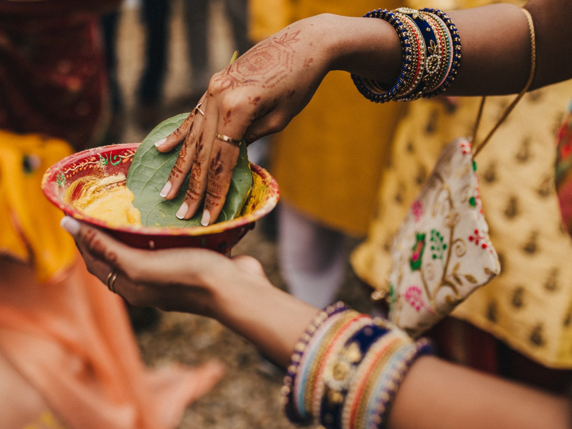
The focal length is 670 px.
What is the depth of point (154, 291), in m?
0.408
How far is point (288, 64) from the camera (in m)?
0.434
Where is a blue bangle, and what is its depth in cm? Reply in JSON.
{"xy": [406, 62], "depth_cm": 48.1}
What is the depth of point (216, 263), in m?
0.401
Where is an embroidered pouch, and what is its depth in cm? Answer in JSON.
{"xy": [441, 244], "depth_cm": 50.2}
